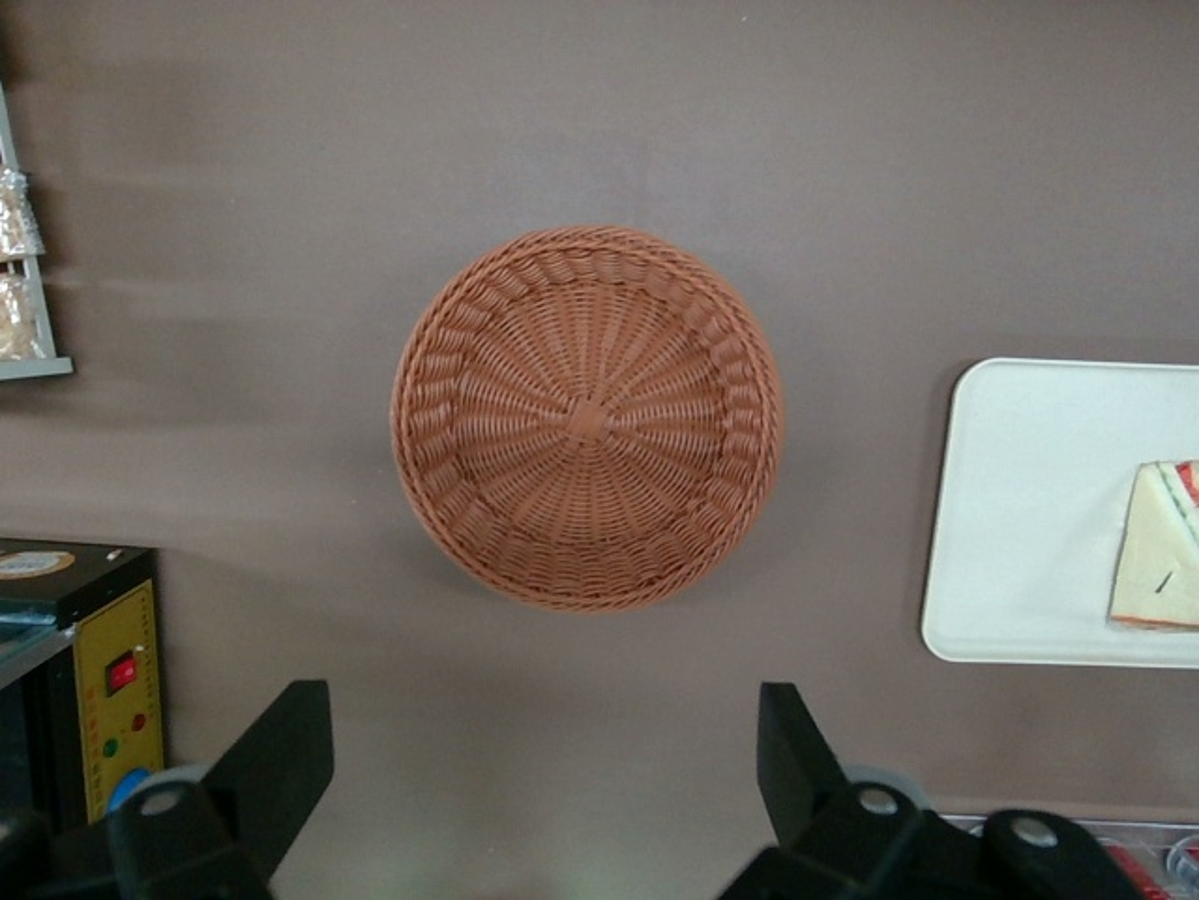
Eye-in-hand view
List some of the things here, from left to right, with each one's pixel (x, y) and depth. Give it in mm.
clear plastic packet: [19, 340], 551 mm
gray rack: [53, 364], 566 mm
black and yellow machine: [81, 705], 531 mm
round wicker basket: [585, 419], 586 mm
white rectangular tray: [1042, 460], 606 mm

